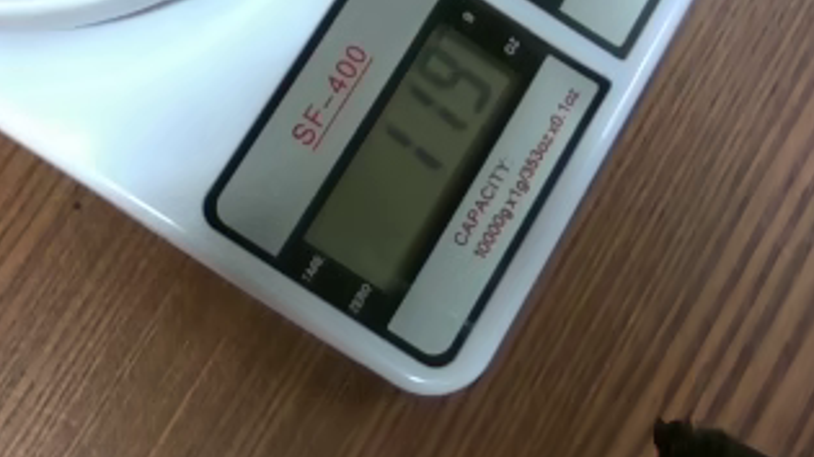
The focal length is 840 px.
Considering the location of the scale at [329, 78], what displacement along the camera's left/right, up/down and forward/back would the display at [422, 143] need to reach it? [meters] left by 0.018 meters, up by 0.013 meters, back by 0.000 meters
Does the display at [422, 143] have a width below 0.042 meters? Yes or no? yes
